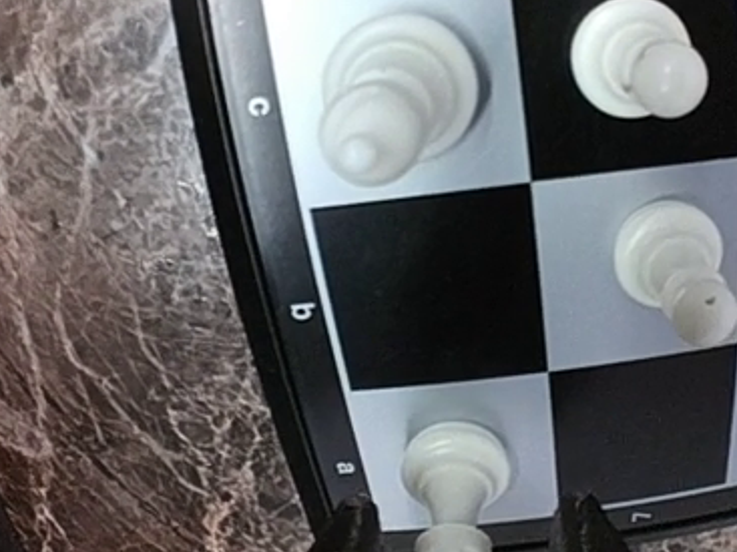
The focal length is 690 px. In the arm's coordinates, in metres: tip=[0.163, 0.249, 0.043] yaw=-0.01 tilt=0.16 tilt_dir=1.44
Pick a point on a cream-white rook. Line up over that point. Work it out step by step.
Cream-white rook: at (450, 484)
Spot straight below the gripper: (468, 524)
Error right in the picture ≈ -0.003 m
Error up in the picture ≈ 0.004 m
Picture right, in the arm's axes = (cos(yaw), sin(yaw)) = (cos(-0.01), sin(-0.01)) = (1.000, -0.010)
Picture up, in the arm's axes = (-sin(yaw), cos(yaw)) = (0.010, 1.000)
Move = error right × picture right + error up × picture up = -0.003 × (1.000, -0.010) + 0.004 × (0.010, 1.000) = (-0.003, 0.004) m
Target = tip + move = (0.163, 0.249) + (-0.003, 0.004) = (0.160, 0.253) m
Length of the move = √((-0.003)² + 0.004²) = 0.005 m
Already lined up (within 0.02 m)? 0.005 < 0.02, so yes
